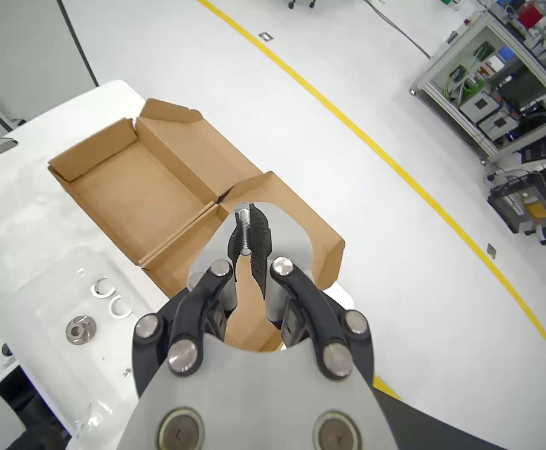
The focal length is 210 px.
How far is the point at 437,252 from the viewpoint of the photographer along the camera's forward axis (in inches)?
60.44

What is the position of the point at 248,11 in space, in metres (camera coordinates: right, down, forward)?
(-0.119, -2.153, 2.004)

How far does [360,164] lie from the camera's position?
5.398 feet

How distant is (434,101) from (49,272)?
11.110 ft

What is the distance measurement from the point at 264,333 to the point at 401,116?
2431mm

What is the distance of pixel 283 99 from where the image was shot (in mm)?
1697

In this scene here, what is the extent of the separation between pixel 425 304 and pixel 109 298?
6.045 ft

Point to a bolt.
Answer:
(244, 232)

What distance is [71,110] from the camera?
557mm

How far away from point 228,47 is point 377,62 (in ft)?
5.56

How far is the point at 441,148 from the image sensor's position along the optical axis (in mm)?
1957

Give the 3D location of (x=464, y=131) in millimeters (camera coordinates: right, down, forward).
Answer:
(2377, -1013, 2150)

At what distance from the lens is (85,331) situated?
39.1 centimetres

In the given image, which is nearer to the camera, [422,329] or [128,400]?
[128,400]

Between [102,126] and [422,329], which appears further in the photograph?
[422,329]

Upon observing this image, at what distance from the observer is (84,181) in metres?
0.50

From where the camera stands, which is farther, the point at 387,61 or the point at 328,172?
the point at 387,61

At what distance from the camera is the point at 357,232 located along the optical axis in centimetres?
144.7
